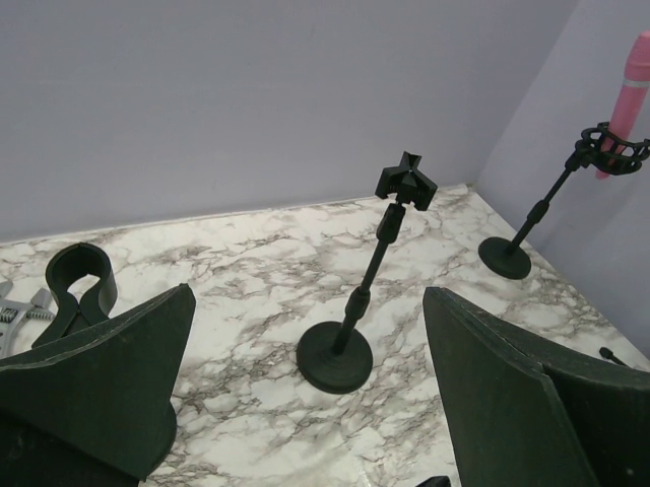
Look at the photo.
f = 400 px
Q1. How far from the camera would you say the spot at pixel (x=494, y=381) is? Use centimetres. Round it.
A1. 9 cm

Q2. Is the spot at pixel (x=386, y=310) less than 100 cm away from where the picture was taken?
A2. Yep

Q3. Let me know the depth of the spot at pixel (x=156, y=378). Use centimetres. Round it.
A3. 12 cm

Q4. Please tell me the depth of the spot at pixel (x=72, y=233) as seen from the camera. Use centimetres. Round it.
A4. 63 cm

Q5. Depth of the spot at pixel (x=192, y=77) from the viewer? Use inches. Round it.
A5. 22 in

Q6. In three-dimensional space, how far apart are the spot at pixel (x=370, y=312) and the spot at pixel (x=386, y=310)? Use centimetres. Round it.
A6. 3 cm

